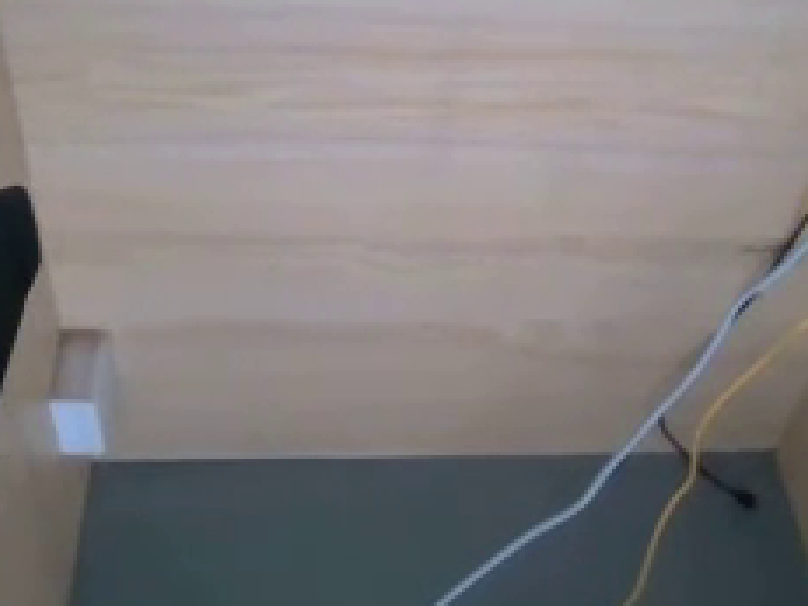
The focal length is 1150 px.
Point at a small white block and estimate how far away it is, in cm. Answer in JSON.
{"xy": [78, 404], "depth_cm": 105.6}
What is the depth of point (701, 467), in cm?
125.1
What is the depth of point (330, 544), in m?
1.18
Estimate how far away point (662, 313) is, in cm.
113.3
